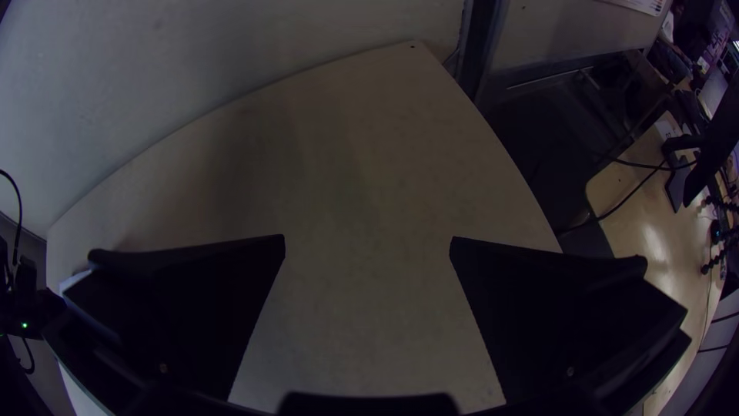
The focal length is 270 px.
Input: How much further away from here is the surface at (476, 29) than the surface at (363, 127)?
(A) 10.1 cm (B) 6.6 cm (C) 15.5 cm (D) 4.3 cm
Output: (A)
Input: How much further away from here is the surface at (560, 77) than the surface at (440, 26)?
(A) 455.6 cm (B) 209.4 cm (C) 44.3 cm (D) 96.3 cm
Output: (D)
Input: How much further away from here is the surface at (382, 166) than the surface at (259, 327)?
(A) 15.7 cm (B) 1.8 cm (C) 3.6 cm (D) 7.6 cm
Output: (D)
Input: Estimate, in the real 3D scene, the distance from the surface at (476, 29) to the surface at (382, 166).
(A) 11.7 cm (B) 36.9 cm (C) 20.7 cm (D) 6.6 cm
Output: (B)
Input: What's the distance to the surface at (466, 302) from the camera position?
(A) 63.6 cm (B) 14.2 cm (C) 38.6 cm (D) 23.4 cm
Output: (D)
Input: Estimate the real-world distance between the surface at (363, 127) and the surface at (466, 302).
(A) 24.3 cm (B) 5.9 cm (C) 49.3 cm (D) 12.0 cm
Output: (A)
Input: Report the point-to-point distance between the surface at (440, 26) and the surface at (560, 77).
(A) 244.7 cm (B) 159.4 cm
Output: (B)
